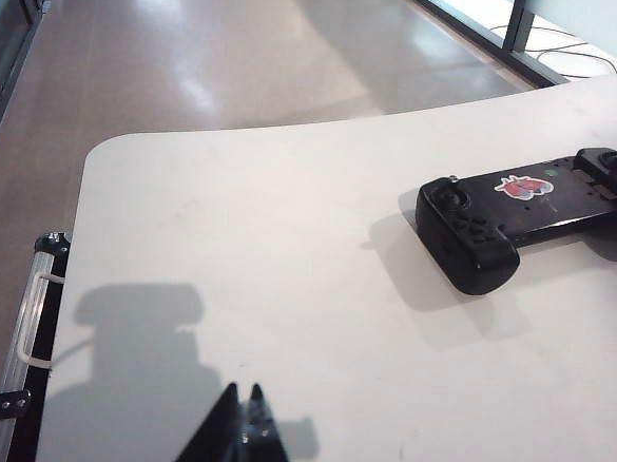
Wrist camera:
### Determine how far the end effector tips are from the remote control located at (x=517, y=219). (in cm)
37 cm.

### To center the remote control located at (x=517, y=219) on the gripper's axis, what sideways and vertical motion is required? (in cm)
Right by 20 cm / down by 12 cm.

